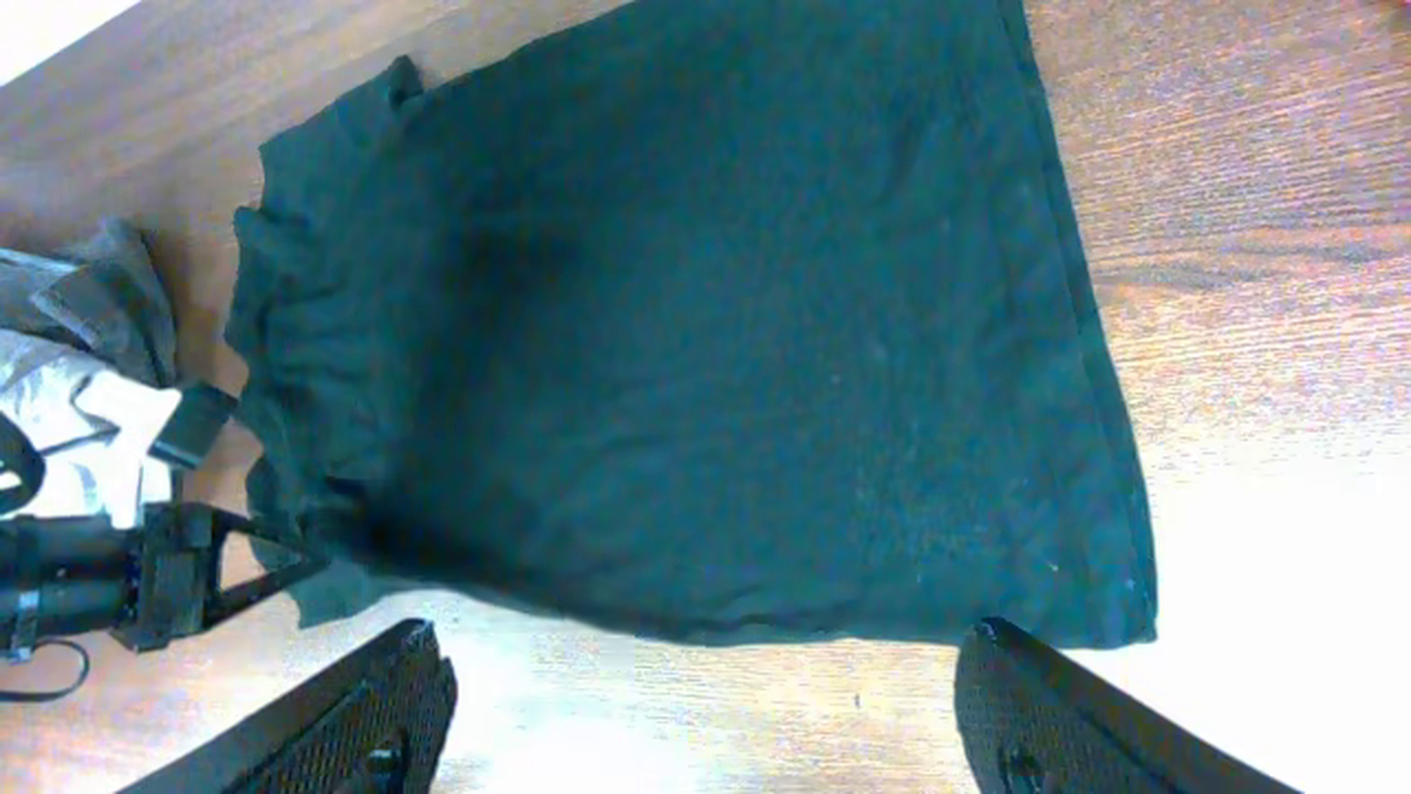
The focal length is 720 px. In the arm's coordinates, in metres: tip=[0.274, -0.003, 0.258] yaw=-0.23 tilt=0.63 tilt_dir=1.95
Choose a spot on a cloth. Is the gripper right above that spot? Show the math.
Cloth: at (684, 395)
Going straight down, the gripper lands at: (919, 510)
Offset right in the image: about -0.123 m
Offset up in the image: about 0.057 m
Image right, in the arm's axes = (cos(yaw), sin(yaw)) = (cos(-0.23), sin(-0.23)) = (0.974, -0.228)
Image up, in the arm's axes = (-sin(yaw), cos(yaw)) = (0.228, 0.974)
Move = offset right * image right + offset up * image up = -0.123 * (0.974, -0.228) + 0.057 * (0.228, 0.974) = (-0.107, 0.084) m
Target = tip + move = (0.274, -0.003) + (-0.107, 0.084) = (0.167, 0.081) m
Length of the move = sqrt((-0.107)^2 + 0.084^2) = 0.136 m
Lined up (within 0.02 m)? 0.136 >= 0.02, so no
